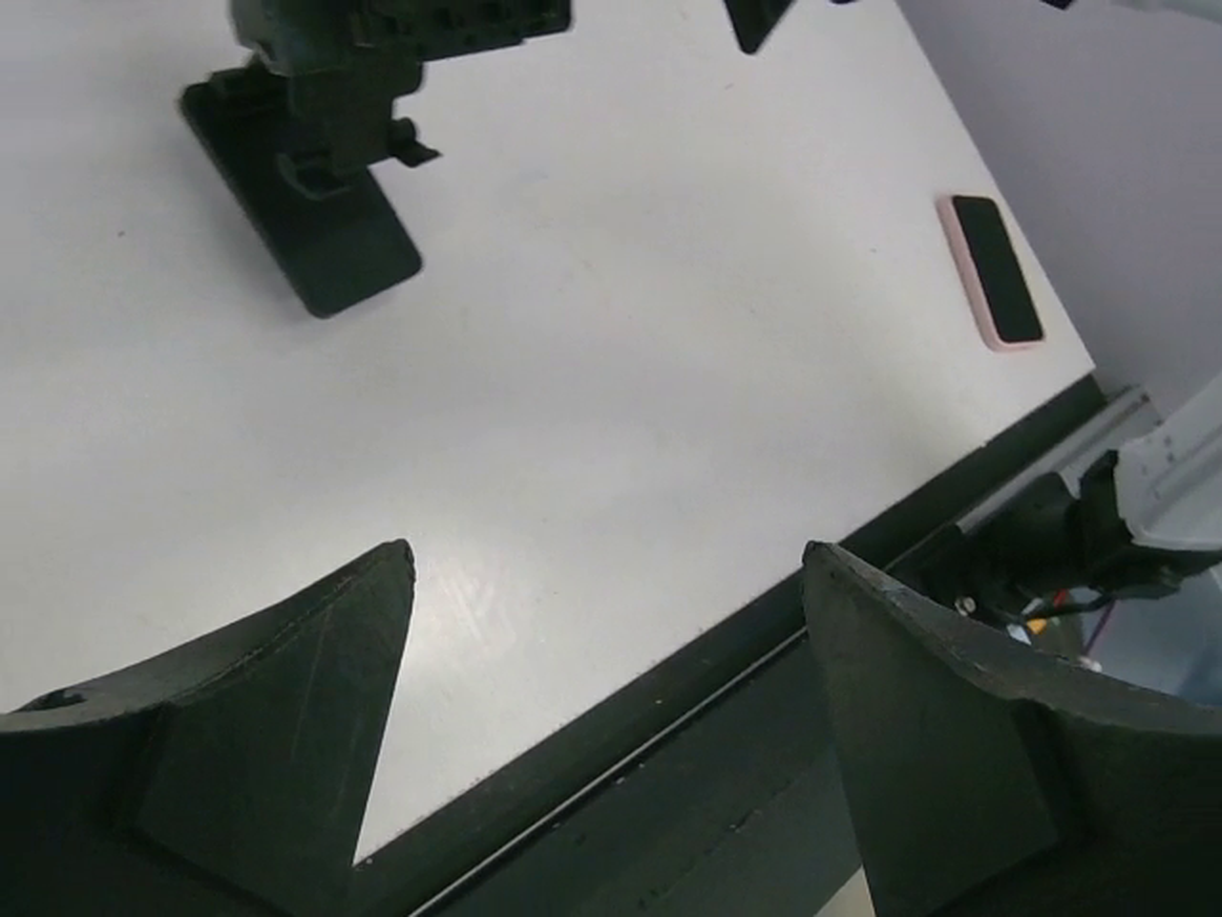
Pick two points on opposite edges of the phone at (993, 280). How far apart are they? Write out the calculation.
Actual size: about 15.0 cm
Edge pixels: (962, 195), (1018, 349)
Apparent size = sqrt((1018 - 962)^2 + (349 - 195)^2) = 164 px
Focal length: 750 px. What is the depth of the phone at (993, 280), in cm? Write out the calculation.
Distance from the camera = focal length * actual size / apparent size = 750 * 15.0 / 164 = 68.6 cm
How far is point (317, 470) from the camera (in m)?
0.369
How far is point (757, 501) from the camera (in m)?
0.487
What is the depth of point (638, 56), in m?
0.548
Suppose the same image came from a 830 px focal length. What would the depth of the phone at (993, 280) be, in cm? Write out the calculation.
Distance from the camera = focal length * actual size / apparent size = 830 * 15.0 / 164 = 75.9 cm
